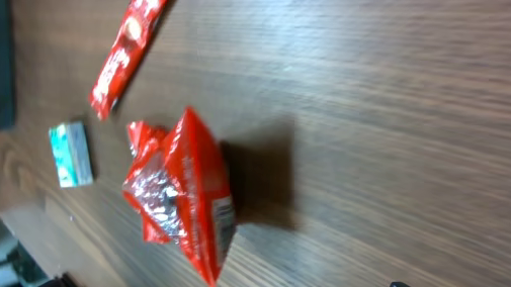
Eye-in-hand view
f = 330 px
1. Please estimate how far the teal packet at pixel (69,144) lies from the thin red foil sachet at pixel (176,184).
0.239 metres
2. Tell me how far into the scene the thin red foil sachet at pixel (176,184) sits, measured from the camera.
0.194 metres
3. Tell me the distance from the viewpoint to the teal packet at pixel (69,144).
0.374 metres
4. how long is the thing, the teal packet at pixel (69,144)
0.073 metres
